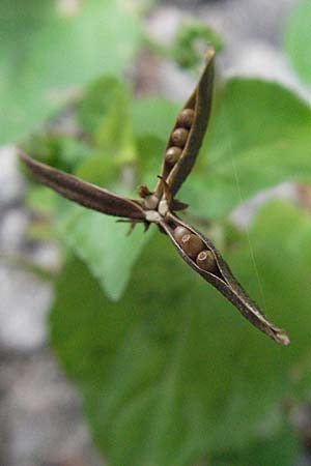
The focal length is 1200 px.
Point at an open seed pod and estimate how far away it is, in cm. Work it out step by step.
Pixel: (189, 130)
Edge pixels: (160, 197), (213, 48)
Size in the image = sqrt((213 - 160)**2 + (197 - 48)**2) = 158 px
Actual size ~ 1.1 cm
Distance from the camera = focal length * actual size / size in the image = 1200 * 1.1 / 158 = 8.4 cm
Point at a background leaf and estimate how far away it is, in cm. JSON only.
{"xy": [104, 246], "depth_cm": 9.7}
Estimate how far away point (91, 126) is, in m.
0.117
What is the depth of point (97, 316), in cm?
11.4
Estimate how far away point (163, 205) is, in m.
0.085
